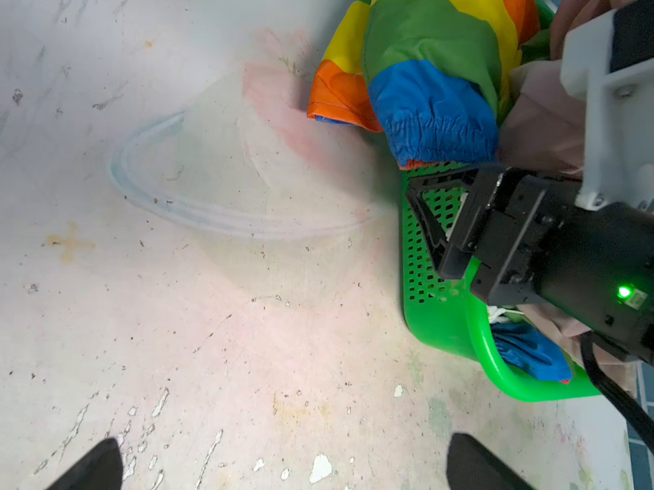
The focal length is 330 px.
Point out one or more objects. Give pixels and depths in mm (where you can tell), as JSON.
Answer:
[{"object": "green mesh basket", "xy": [433, 325]}, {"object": "rainbow-striped shorts", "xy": [428, 46], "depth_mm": 251}]

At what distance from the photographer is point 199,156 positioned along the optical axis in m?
0.24

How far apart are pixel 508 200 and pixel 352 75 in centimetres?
17.9

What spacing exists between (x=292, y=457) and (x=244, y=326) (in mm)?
100

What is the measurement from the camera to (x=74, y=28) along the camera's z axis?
20.1 cm

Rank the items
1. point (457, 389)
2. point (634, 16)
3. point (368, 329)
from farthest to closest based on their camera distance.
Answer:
1. point (457, 389)
2. point (368, 329)
3. point (634, 16)

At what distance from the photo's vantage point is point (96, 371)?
0.582ft

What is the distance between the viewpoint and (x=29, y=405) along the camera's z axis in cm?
15.7

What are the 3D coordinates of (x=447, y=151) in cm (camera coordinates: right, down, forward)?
(8.6, -6.4, 26.0)

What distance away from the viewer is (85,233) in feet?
0.61

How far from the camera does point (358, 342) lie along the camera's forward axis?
0.30 meters

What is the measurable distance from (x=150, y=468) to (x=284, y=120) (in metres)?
0.26

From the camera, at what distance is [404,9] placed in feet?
0.86

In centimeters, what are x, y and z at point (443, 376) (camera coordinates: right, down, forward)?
(11.9, 13.0, 36.4)

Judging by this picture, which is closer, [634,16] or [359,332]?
[634,16]

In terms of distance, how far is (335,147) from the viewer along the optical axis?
32.2 centimetres

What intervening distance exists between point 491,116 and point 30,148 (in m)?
0.31

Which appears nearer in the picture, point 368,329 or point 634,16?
point 634,16
